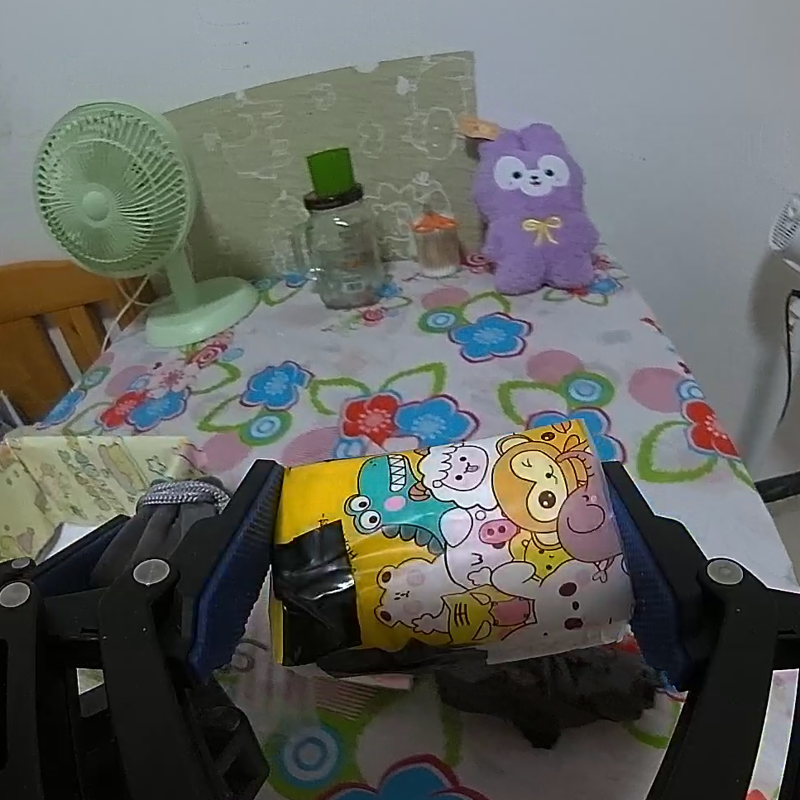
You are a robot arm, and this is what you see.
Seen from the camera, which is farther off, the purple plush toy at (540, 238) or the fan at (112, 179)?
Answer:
The purple plush toy
